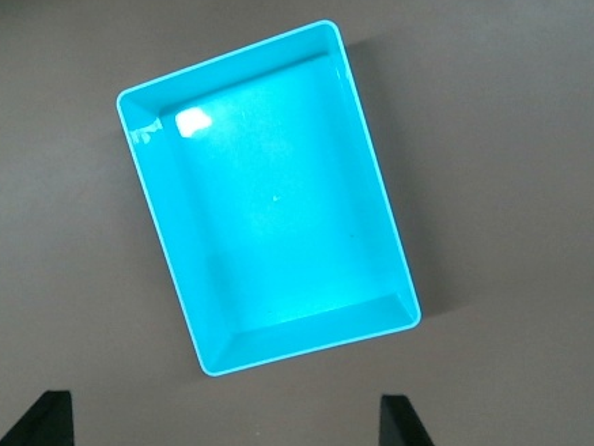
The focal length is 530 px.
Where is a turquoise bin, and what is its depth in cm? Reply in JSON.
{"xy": [271, 193], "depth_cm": 62.7}
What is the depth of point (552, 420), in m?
0.617
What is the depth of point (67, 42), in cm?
64.8
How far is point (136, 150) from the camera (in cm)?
56.0
